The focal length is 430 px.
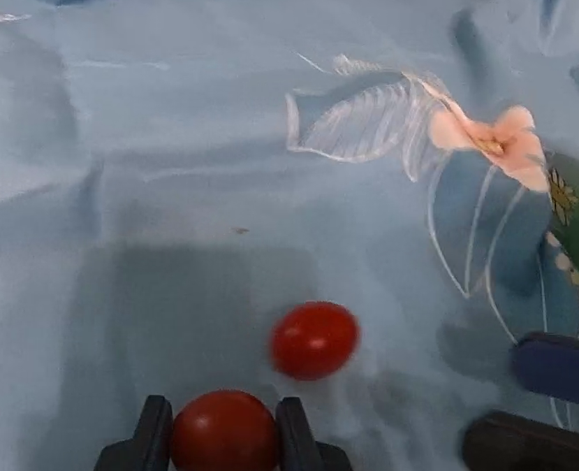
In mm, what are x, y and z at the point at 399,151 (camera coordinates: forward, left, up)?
(208, -56, 43)

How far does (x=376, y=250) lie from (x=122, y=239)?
10.4 cm

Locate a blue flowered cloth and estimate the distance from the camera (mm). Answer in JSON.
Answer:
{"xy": [87, 181], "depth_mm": 139}

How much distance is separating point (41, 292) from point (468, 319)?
0.17 metres

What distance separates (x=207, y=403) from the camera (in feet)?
0.33

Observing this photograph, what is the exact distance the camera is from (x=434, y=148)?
0.666 feet

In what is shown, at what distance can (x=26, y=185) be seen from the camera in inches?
5.02

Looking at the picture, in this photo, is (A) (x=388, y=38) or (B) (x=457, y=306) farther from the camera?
(A) (x=388, y=38)

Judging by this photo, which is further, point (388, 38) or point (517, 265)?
point (388, 38)

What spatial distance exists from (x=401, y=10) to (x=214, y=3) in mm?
194

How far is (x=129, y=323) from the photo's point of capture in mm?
138

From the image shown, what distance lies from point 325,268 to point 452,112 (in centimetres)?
12.0

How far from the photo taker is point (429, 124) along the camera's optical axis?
0.21 m

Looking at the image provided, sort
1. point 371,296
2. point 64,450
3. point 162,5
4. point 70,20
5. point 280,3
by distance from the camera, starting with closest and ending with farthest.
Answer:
point 64,450, point 371,296, point 70,20, point 162,5, point 280,3

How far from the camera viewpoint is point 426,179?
0.20 metres

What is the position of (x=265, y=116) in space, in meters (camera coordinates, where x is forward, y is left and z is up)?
(0.178, 0.009, 0.051)

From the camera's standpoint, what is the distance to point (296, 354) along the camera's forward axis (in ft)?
0.41

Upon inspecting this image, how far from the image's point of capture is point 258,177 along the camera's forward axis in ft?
0.58
